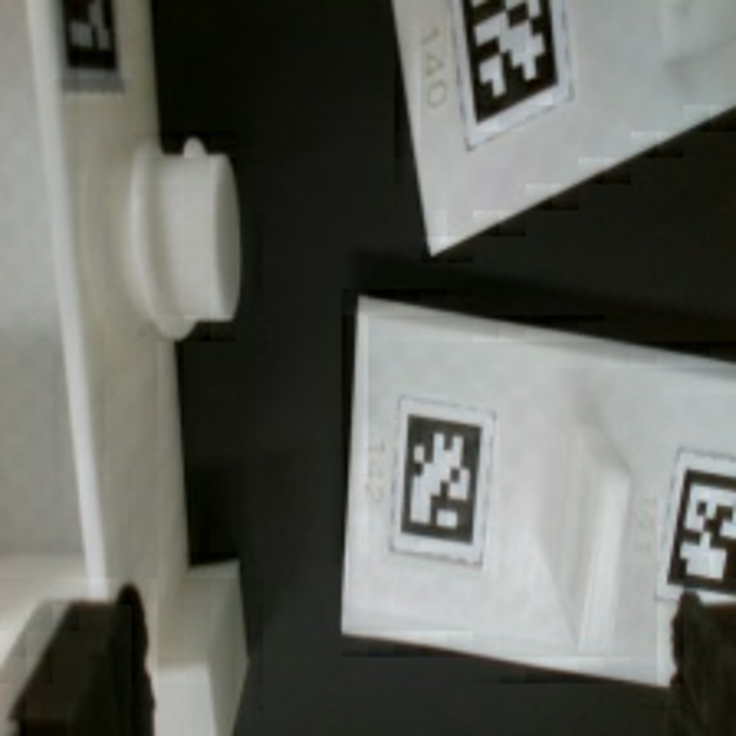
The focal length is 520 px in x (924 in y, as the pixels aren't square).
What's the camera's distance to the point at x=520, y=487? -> 141 millimeters
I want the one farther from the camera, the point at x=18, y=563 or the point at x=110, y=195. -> the point at x=18, y=563
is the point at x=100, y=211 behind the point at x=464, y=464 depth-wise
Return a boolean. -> false
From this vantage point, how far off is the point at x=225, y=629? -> 145 millimeters
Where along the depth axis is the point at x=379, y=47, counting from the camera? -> 135 millimeters
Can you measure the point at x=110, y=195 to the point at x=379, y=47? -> 68 millimeters
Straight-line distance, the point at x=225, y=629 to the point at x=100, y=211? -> 72 millimeters
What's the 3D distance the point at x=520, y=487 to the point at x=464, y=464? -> 16 millimeters
